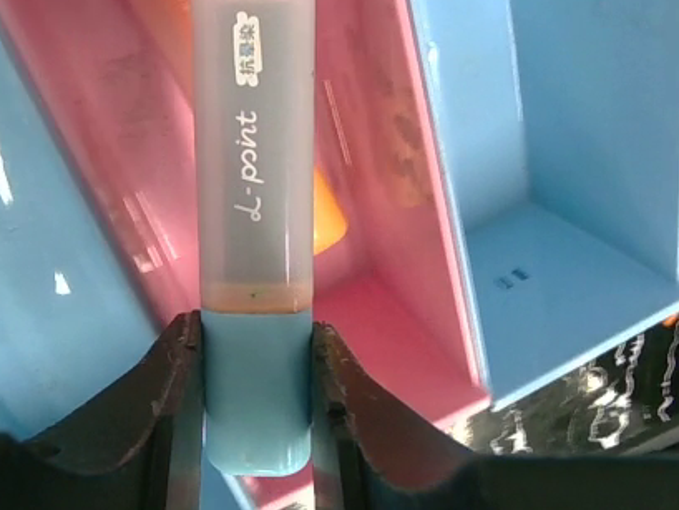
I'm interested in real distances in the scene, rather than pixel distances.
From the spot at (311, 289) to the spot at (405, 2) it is 6 centimeters.
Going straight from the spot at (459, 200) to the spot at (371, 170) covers 6 centimeters.
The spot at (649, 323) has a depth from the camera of 21 centimeters.
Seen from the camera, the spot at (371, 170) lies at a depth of 20 centimeters.
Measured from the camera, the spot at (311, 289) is 13 centimeters away.
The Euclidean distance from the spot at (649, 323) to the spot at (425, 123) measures 11 centimeters.
